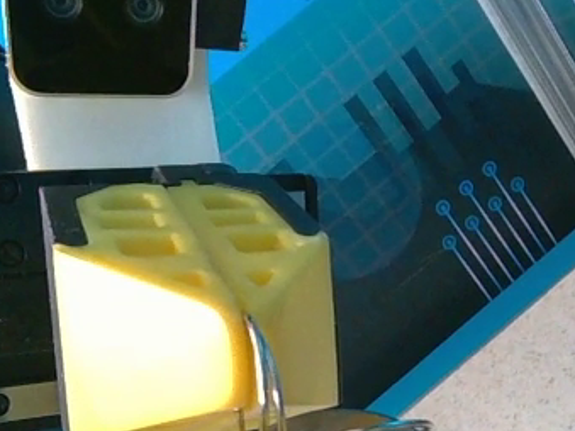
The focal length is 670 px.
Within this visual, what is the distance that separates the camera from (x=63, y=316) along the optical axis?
4.30 inches

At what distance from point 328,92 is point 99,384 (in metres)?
0.673

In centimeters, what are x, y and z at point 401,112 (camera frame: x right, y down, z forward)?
(13.0, -11.6, 77.2)

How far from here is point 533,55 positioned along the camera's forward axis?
774mm

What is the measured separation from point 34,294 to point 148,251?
0.057 m

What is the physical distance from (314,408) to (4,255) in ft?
0.287

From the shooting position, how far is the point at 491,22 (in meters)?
0.777

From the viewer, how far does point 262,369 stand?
9.4 cm

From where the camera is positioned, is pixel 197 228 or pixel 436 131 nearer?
pixel 197 228

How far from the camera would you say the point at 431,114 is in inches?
30.68

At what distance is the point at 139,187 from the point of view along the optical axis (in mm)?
144

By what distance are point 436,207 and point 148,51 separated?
665mm

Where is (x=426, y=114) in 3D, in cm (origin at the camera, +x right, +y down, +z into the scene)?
(16.1, -11.5, 77.8)

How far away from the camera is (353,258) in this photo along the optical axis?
2.559 ft

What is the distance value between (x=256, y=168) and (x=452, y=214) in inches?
9.52

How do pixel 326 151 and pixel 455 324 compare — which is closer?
pixel 326 151

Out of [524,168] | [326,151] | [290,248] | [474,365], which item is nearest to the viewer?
[290,248]

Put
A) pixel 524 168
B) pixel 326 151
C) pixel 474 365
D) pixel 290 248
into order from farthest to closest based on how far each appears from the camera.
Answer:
pixel 524 168 > pixel 326 151 > pixel 474 365 > pixel 290 248

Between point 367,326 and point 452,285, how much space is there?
0.117 metres

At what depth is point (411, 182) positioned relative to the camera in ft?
2.570

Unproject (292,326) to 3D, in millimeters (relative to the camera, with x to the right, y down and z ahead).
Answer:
(1, 18, 105)

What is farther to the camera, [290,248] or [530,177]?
[530,177]

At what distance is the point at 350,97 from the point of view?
2.491 feet
